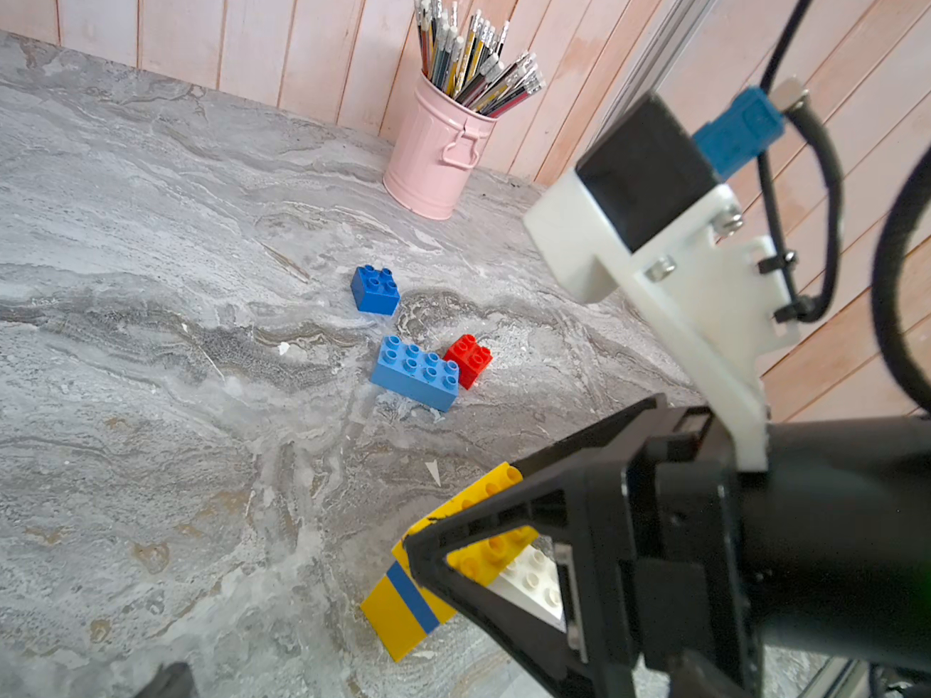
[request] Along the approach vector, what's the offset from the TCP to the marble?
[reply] about 12.9 centimetres
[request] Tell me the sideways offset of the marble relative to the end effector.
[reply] left 16.1 centimetres
